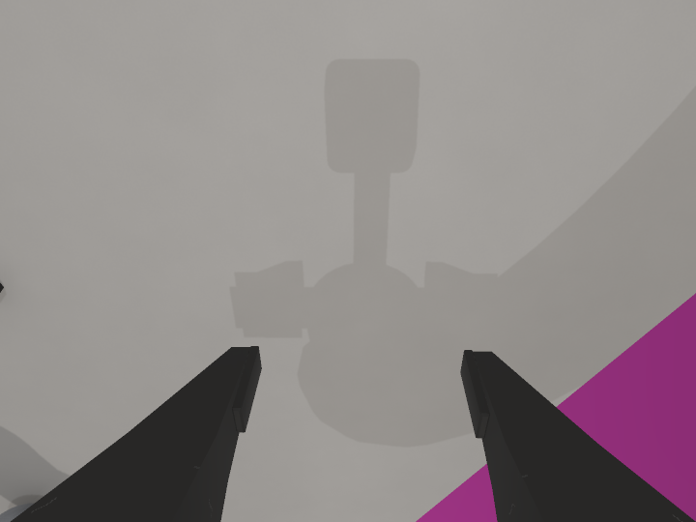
Depth-wise, of the point at 433,222 and the point at 639,408, the nearer is the point at 433,222.
The depth of the point at 333,54 is 17.8 cm.
Between the point at 623,445 and the point at 332,119, the lens is nearest to the point at 332,119.
In this image, the depth of the point at 225,22 is roughly 17.3 cm.
The point at 433,222 lies at a distance from the point at 332,119 of about 6.5 cm.
Taking depth into account, the point at 183,119 and the point at 639,408 are 153.4 cm apart.
The real-world distance between the point at 333,54 and the point at 225,22 is approximately 4.1 cm.
By my estimate, the point at 183,119 is 19.1 cm from the camera.
